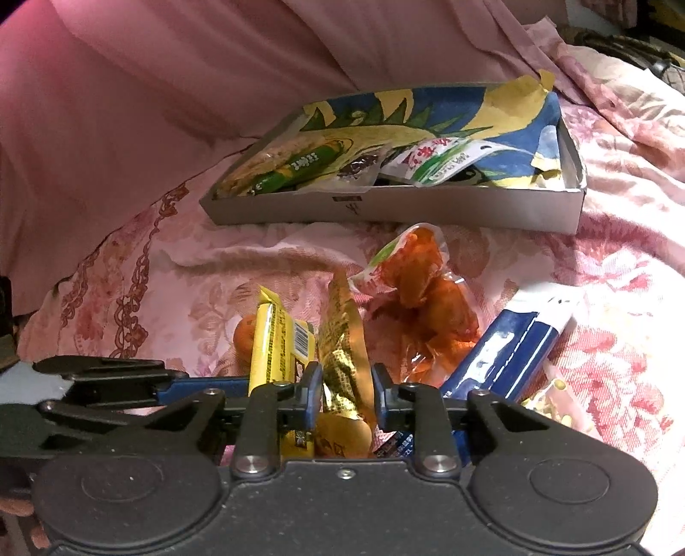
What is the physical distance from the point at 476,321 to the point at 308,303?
0.117m

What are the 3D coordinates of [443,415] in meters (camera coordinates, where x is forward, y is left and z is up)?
(0.078, -0.026, -0.032)

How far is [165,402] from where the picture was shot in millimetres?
135

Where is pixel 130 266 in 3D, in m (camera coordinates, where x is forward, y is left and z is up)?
(0.346, 0.279, 0.038)

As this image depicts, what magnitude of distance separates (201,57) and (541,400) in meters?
0.574

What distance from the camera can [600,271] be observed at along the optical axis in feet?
0.583

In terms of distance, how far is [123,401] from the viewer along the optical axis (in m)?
0.132

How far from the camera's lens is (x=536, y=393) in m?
0.133

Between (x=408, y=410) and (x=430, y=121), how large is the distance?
353 millimetres

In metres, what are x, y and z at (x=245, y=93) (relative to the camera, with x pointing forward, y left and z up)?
(0.422, 0.161, 0.324)

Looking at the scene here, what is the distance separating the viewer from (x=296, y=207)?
262 millimetres

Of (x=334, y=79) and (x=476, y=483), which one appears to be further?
(x=334, y=79)

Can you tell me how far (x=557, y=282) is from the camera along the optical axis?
0.177 m

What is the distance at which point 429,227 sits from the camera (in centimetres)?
15.7

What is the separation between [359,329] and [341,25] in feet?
1.587

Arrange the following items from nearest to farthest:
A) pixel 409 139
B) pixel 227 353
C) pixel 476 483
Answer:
pixel 476 483 → pixel 227 353 → pixel 409 139

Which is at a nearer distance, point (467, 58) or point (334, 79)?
point (467, 58)

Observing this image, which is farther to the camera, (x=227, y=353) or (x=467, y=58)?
(x=467, y=58)

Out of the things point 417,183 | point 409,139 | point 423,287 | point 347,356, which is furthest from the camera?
point 409,139

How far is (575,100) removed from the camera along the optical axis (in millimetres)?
265

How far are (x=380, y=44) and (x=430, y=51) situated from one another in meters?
0.082

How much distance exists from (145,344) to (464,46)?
1.909ft

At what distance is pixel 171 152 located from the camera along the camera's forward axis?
18.28 inches
